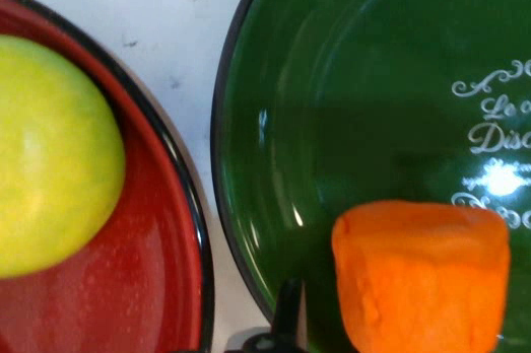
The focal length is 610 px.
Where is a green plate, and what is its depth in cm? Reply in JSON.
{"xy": [386, 97], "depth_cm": 24.6}
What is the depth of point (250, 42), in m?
0.228
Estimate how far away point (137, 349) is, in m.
0.259
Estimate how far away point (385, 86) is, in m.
0.246
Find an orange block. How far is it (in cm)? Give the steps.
Location: (421, 290)
Endpoints: (337, 290), (507, 290)
Size in the image = 507 - 337 = 170 px
Actual size ≈ 5.6 cm
Distance = focal length × actual size / size in the image = 610 × 5.6 / 170 = 20.1 cm
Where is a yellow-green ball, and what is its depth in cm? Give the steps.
Location: (51, 158)
Endpoints: (62, 57), (62, 261)
Size in the image = 261 - 57 = 204 px
Actual size ≈ 7.1 cm
Distance = focal length × actual size / size in the image = 610 × 7.1 / 204 = 21.2 cm
